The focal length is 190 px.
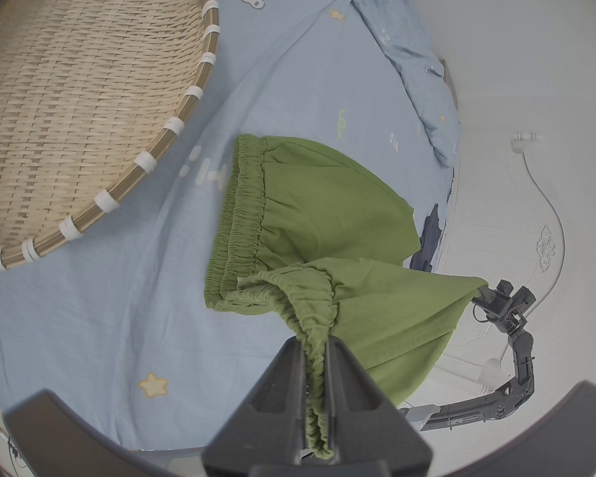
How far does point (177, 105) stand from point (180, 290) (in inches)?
6.52

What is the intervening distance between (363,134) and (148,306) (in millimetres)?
410

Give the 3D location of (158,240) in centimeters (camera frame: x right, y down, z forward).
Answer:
(-12.7, 0.2, 15.8)

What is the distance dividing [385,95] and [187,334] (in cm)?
57.5

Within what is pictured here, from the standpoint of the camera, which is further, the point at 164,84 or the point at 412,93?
the point at 412,93

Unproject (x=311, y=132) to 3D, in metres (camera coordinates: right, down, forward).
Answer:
(0.018, -0.148, 0.250)

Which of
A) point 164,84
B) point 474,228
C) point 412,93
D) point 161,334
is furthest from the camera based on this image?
point 474,228

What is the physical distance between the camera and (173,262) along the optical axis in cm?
16.9

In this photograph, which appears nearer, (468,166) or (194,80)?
(194,80)

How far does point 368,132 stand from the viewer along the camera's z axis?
335mm

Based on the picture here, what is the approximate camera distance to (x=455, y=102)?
1.012m

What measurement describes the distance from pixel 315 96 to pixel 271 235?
8.34 inches

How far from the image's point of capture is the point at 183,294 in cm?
17.8

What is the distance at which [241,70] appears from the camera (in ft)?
0.565

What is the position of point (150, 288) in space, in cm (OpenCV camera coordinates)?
(-14.0, 4.7, 15.7)

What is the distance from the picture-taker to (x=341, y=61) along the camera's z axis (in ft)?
0.867

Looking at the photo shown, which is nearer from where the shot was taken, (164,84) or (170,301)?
(164,84)

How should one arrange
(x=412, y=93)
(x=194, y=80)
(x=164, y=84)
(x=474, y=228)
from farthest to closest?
(x=474, y=228) > (x=412, y=93) > (x=164, y=84) > (x=194, y=80)

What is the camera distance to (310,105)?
24.0 cm

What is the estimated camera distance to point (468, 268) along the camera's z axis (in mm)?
750

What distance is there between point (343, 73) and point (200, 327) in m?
0.435

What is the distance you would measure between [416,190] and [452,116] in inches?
18.10

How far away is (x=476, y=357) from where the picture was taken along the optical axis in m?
0.583
